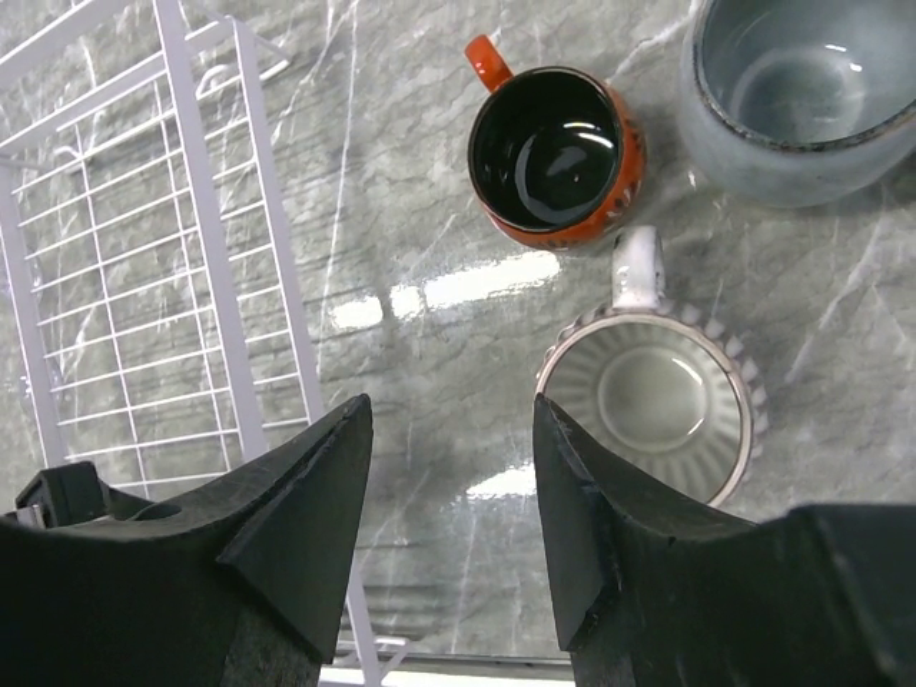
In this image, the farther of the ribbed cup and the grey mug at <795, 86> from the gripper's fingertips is the grey mug.
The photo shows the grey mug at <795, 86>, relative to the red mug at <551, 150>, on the right.
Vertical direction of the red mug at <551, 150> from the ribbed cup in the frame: up
